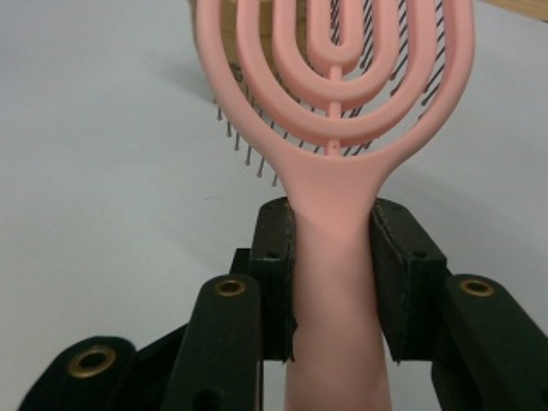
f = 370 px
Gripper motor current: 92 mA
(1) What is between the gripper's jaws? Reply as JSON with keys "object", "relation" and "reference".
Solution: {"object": "hairbrush handle", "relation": "between", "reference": "gripper jaws"}
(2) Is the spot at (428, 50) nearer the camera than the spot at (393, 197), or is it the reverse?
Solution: The spot at (428, 50).
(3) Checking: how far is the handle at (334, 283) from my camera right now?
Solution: 7 cm.
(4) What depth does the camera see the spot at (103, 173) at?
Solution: 24 cm.
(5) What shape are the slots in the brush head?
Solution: The slots are curved like nested U shapes.
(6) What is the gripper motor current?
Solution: 92 mA
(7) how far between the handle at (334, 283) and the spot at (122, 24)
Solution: 32 cm.
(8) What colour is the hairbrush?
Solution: Light pink
